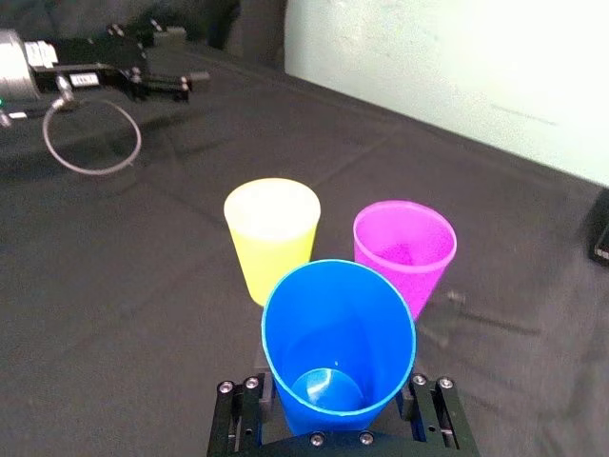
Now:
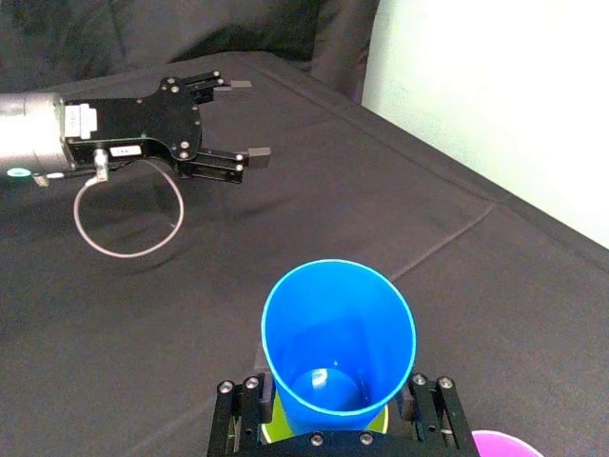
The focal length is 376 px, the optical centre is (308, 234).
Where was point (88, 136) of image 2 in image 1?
[50, 66]
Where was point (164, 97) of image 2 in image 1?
[112, 39]
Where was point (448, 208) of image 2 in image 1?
[362, 132]
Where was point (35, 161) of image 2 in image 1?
[5, 86]
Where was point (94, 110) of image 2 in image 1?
[52, 47]
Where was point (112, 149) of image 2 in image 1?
[73, 77]
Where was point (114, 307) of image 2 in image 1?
[87, 221]
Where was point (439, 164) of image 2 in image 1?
[352, 106]
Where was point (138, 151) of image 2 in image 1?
[95, 81]
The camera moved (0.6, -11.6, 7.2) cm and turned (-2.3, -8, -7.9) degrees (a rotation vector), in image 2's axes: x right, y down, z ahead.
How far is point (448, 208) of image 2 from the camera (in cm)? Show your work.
Same point in image 1: (362, 132)
Lens distortion: small
Corrected for the turn = (362, 132) rotated by (2.3, 8, 7.9) degrees = (433, 124)
Shift in y = 124 - 208 = -84 px
Pixels from centre = 124 - 234 = -110 px
Depth = (focal length * move down - pixels from centre * move ahead) / shift = (376 * (-11.6) - (-110) * 7.2) / (-84) = (-4361.6 - (-792)) / (-84) = -3569.6 / (-84) = 42.5 cm
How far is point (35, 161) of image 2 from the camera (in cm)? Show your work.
Same point in image 1: (5, 86)
Lens distortion: small
Corrected for the turn = (5, 86) rotated by (2.3, 8, 7.9) degrees = (100, 49)
Shift in y = 49 - 161 = -112 px
Pixels from centre = 49 - 234 = -185 px
Depth = (focal length * move down - pixels from centre * move ahead) / shift = (376 * (-11.6) - (-185) * 7.2) / (-112) = (-4361.6 - (-1332)) / (-112) = -3029.6 / (-112) = 27.1 cm
